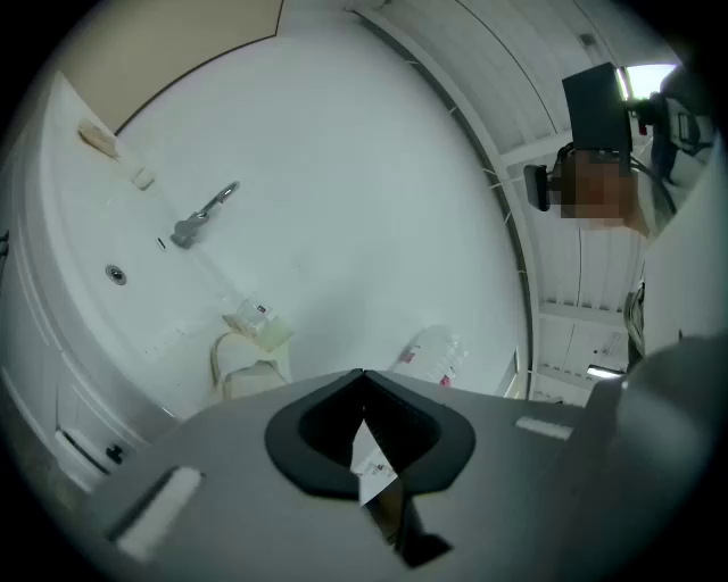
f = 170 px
1. Quick one: the red-marked label @ 432,355 nearer the lens than pixel 280,206?
No
2. Which of pixel 221,271 and pixel 410,348 is the camera farther from?
pixel 410,348
3. Checking: how far is pixel 309,339 from my camera right now (millimeters)? Number only.
603
4. So is pixel 469,265 further from the camera than 500 mm, would you say?
Yes
5. how far away is pixel 386,177 from the camera in this shot
I need it in millimeters. Number only.
690
6. Estimate how far from the lens pixel 286,304 is. I need it in millimeters. Number only.
559
7. Using depth, how far is pixel 286,304 from pixel 280,206 (millimeters)? Number only.
339
